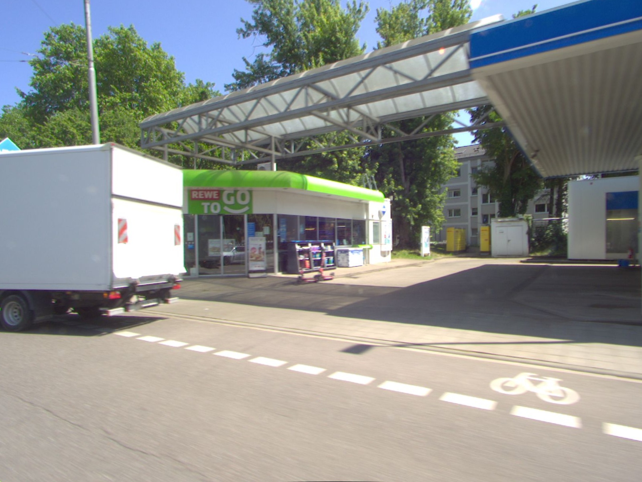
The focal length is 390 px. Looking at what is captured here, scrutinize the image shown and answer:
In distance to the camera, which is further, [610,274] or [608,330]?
[610,274]

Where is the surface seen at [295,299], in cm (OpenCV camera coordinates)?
(-66, 150, 1046)

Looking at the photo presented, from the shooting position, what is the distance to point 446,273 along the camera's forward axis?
17765mm

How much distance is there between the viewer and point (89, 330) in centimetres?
763

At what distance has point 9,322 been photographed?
7688mm

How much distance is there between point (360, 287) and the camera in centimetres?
1282

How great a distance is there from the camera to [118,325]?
813cm

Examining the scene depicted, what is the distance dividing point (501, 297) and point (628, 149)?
1011cm

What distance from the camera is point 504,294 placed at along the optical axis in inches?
409

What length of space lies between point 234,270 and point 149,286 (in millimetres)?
7556

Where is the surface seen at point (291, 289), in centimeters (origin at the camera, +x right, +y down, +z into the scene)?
(-92, 150, 1256)

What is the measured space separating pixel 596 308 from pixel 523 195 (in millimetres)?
26443

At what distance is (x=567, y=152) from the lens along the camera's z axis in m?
15.4

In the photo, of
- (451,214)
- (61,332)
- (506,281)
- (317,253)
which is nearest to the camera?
(61,332)

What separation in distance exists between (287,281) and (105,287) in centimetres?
737

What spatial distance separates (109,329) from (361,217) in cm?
1583

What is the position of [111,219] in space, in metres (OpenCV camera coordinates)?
(-3.77, -0.38, 7.23)

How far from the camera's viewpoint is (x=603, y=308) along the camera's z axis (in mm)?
8129

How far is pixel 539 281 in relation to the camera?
45.5 ft

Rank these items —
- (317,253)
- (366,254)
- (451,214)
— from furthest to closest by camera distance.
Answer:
(451,214) → (366,254) → (317,253)

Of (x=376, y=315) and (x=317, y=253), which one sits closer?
(x=376, y=315)

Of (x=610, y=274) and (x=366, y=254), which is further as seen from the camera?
(x=366, y=254)

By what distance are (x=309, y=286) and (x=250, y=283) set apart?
7.21 feet
